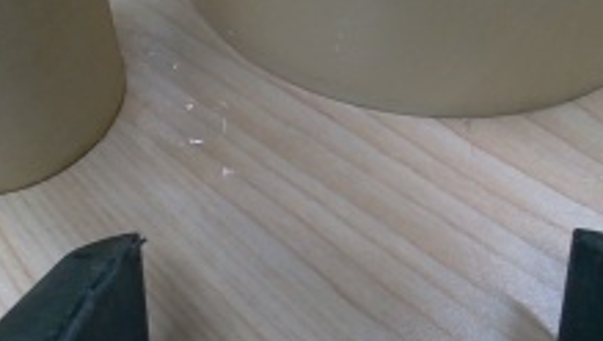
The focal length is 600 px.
the spot at [205, 259] depth from viewpoint: 11.2 cm
the spot at [287, 218] behind the spot at [574, 314] (depth): 3.3 cm
the spot at [496, 171] camera distance: 12.4 cm
camera depth of the spot at [117, 133]: 12.9 cm
